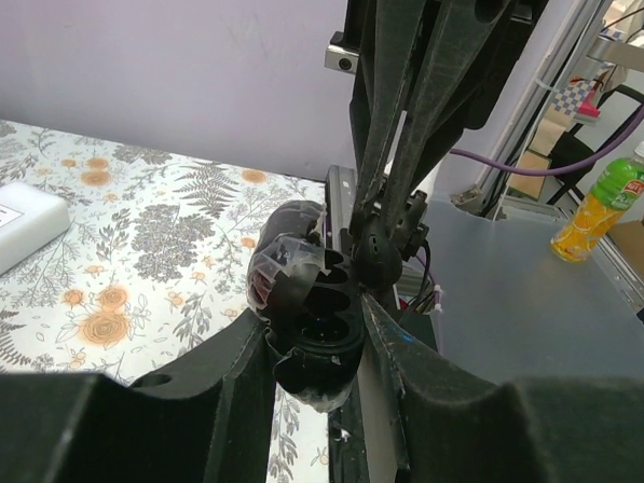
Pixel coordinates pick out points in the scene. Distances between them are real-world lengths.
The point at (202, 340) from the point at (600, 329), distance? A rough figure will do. approx. 22 inches
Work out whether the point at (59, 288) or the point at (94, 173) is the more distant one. the point at (94, 173)
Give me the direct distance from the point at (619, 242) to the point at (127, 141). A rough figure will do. approx. 85 inches
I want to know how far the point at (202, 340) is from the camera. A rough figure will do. approx. 18 inches
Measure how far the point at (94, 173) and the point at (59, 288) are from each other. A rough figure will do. approx. 9 inches
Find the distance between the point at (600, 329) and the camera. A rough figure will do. approx. 24 inches
